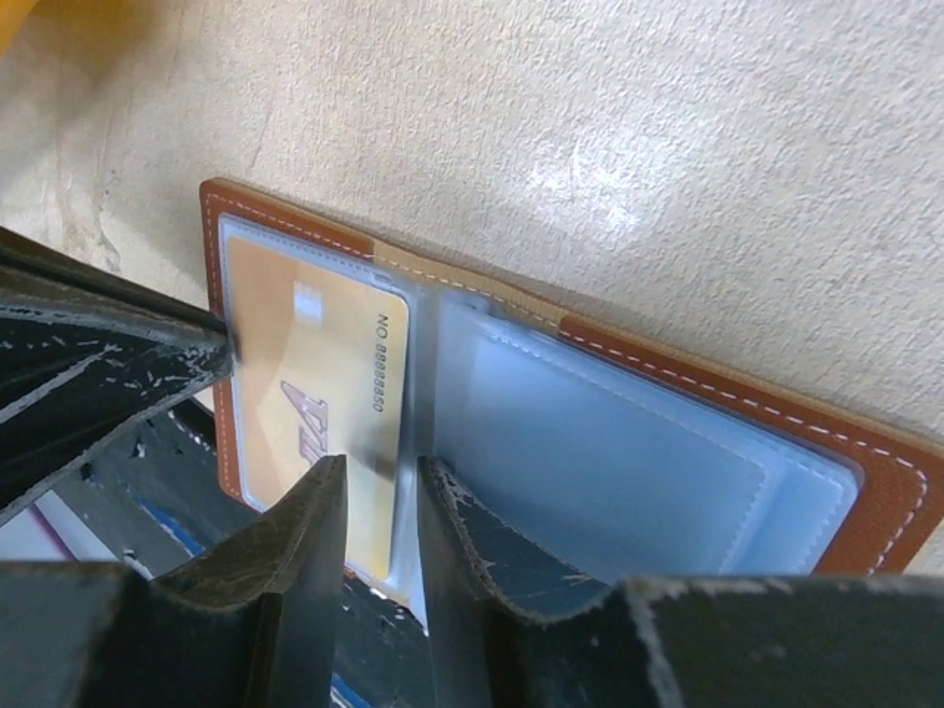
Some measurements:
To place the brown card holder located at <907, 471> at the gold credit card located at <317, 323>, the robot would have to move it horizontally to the left in the image.
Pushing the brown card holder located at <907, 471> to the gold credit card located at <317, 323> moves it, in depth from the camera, farther
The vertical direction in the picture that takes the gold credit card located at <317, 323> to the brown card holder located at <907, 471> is down.
